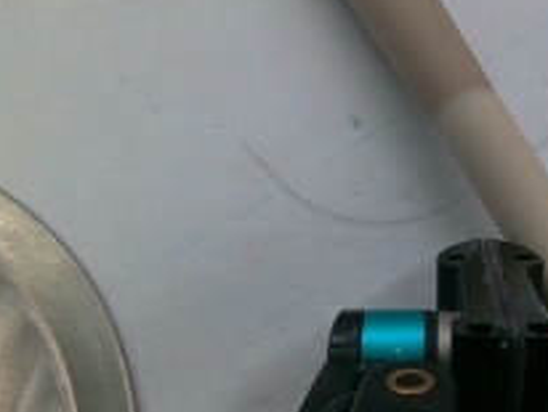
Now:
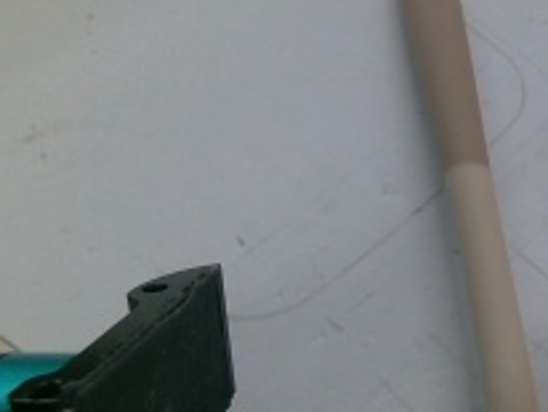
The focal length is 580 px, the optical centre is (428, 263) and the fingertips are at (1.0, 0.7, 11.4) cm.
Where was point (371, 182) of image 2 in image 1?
[525, 69]
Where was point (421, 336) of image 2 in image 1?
out of view
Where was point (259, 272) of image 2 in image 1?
[381, 164]
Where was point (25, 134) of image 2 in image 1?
out of view
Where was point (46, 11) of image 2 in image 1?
out of view
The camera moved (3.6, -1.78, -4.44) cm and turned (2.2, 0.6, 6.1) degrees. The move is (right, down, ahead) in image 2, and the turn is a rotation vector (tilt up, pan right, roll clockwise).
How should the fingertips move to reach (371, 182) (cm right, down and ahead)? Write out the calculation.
Same point in image 1: (525, 69)
Lens distortion: small
Corrected for the turn = (525, 69) rotated by (-2.2, -0.6, -6.1) degrees = (498, 85)
Disparity in x = 498 - 371 = 127 px
Pixels from centre = 498 - 428 = 70 px
Depth = (focal length * move right - pixels from centre * move ahead) / disparity = (580 * 3.6 - 70 * (-4.44)) / 127 = (2088 - (-310.8)) / 127 = 2398.8 / 127 = 18.9 cm
Right of the camera = (x - centre x) * depth / focal length = (371 - 428) * 18.9 / 580 = -1.9 cm
Down from the camera = (y - centre y) * depth / focal length = (182 - 263) * 18.9 / 580 = -2.6 cm
From the fingertips = (right, down, depth) - fingertips = (-1.9, -2.6, 18.9) - (1.0, 0.7, 11.4) = (-2.9, -3.3, 7.5) cm
Between the fingers? no
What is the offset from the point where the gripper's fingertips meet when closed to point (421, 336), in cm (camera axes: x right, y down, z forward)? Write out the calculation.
Same point in image 1: out of view, so can't triangulate
Depth by eye ~ 16.5 cm
Right of the camera = (x - centre x) * depth / focal length = (421 - 428) * 16.5 / 580 = -0.2 cm
Down from the camera = (y - centre y) * depth / focal length = (336 - 263) * 16.5 / 580 = 2.1 cm
From the fingertips = (right, down, depth) - fingertips = (-0.2, 2.1, 16.5) - (1.0, 0.7, 11.4) = (-1.2, 1.4, 5.1) cm
Between the fingers? no
